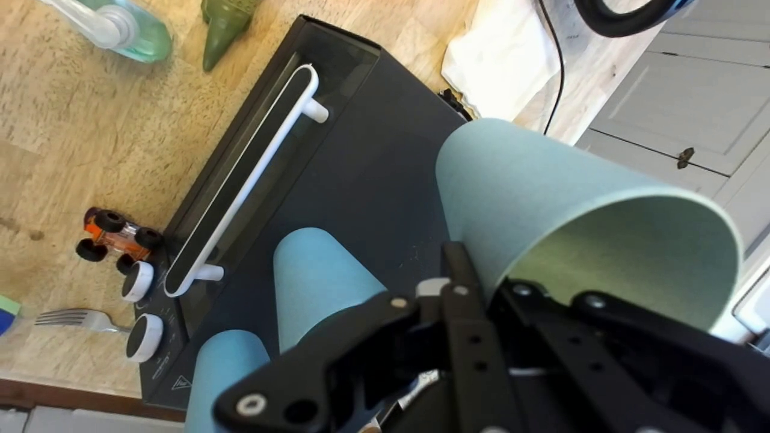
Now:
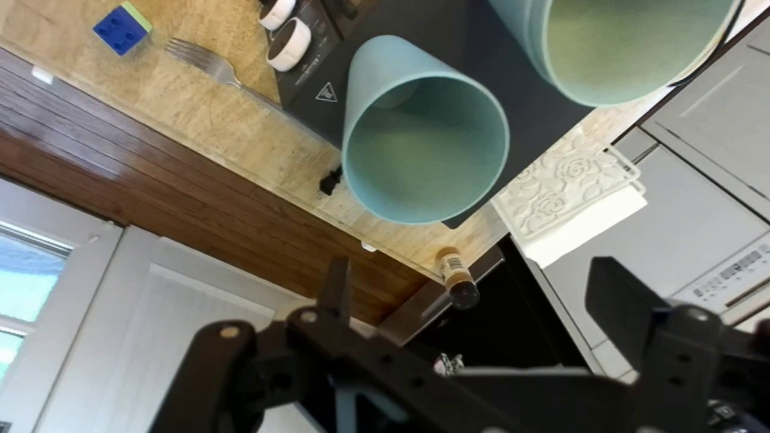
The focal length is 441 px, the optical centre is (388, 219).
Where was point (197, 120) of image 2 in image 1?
[79, 366]
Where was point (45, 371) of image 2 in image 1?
out of view
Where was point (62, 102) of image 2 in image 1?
out of view
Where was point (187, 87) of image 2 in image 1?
[65, 342]
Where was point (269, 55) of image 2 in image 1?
[128, 350]
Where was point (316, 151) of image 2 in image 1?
hidden
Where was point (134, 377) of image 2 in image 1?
out of view
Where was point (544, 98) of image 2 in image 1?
hidden
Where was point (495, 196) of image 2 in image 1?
hidden
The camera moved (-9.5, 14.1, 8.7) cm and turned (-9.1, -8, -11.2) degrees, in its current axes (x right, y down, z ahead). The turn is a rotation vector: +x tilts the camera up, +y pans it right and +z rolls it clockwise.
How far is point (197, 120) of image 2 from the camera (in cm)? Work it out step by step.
In image 1: (79, 366)
Lens distortion: small
Corrected for the turn = (79, 366) rotated by (9.1, 8, 11.2) degrees = (156, 234)
Disparity in y = 234 - 120 = 114 px
Pixels from centre = 234 - 219 = 15 px
Depth = (focal length * move down - pixels from centre * move ahead) / disparity = (441 * 14.1 - 15 * 8.7) / 114 = (6218.1 - 130.5) / 114 = 6087.6 / 114 = 53.4 cm
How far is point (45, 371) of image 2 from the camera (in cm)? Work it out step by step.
In image 1: out of view, so can't triangulate
Depth: about 117.3 cm
